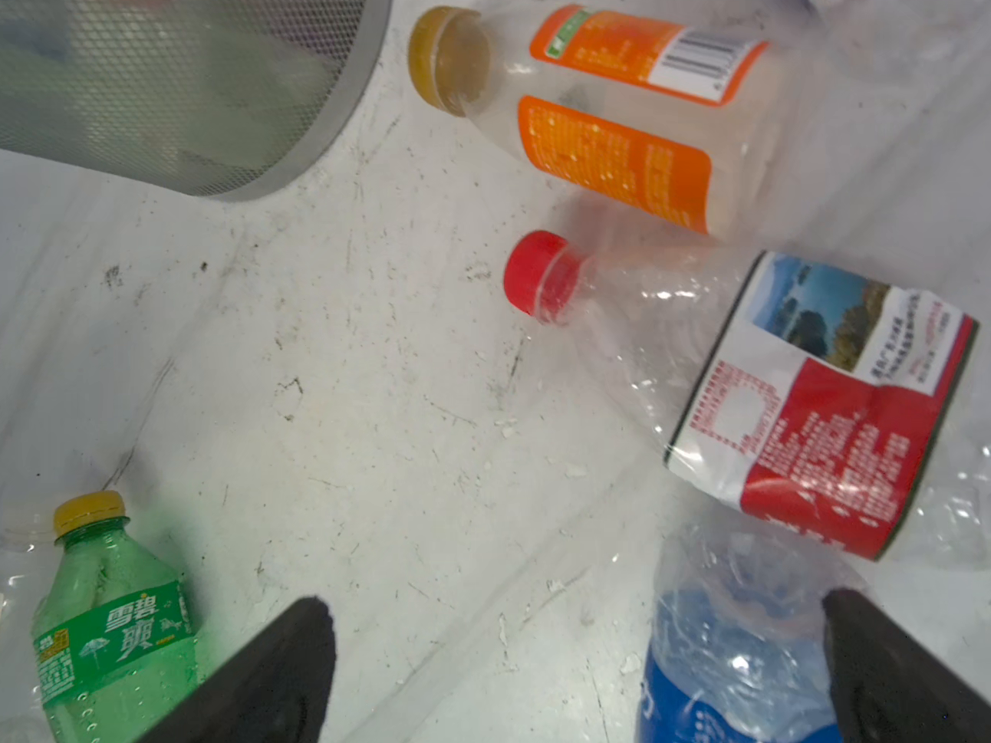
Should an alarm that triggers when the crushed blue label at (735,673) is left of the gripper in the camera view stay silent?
yes
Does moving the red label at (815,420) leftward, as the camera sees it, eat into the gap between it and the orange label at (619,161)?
yes
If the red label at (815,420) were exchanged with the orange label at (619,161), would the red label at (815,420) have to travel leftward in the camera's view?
yes
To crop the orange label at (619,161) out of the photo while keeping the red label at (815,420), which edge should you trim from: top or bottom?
top
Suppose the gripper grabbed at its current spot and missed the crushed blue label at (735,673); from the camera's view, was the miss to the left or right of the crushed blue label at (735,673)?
left
